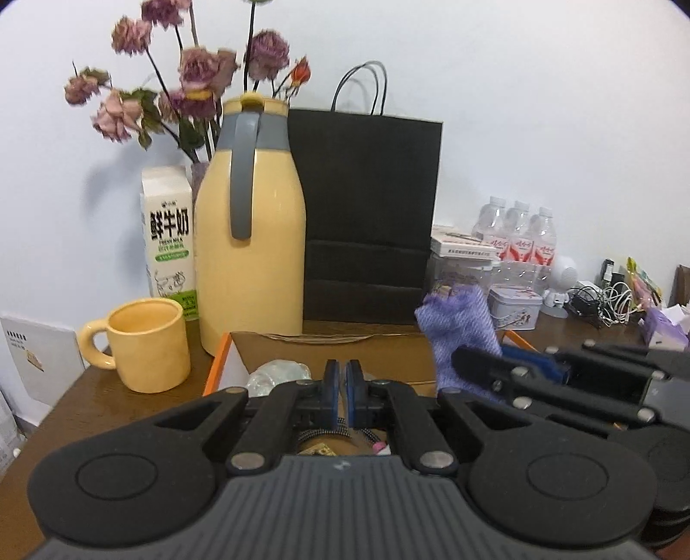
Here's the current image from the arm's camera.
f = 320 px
In this photo, does the yellow mug seen at (x=147, y=345) lie less than 0.63 m from the point the shot was taken from? Return JSON.
Answer:
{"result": true}
What depth would a depth sensor at the camera report for the milk carton seen at (x=168, y=233) in m? Return JSON.
Answer:
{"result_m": 0.399}
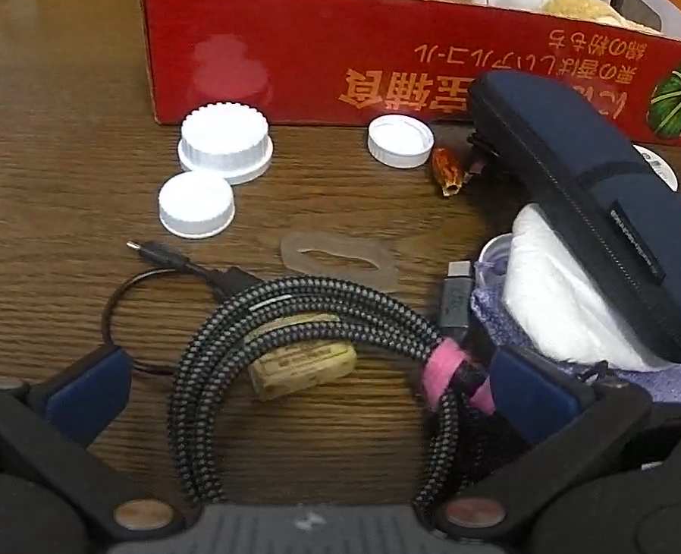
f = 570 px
In this photo, does the navy zip case seen at (x=604, y=196) lie less than 0.09 m from the point the shot was taken from? Return JSON.
Answer:
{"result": false}
What depth would a depth sensor at the camera report for the box seen at (x=391, y=59) in m? Return JSON.
Answer:
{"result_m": 0.233}
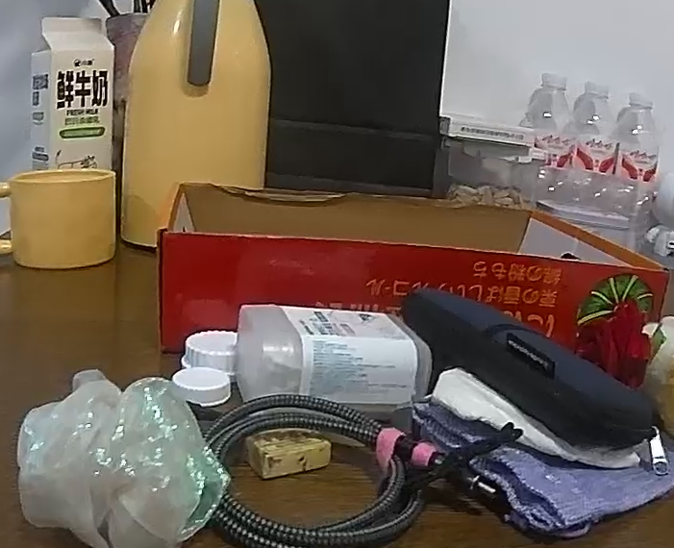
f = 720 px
In this photo, does the dark zip case seen at (x=524, y=362) lie less than 0.1 m from the point the shot was taken from? Return JSON.
Answer:
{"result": false}
What depth would a depth sensor at the camera report for the spot at (x=422, y=522) in m? Return JSON.
Answer:
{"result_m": 0.257}
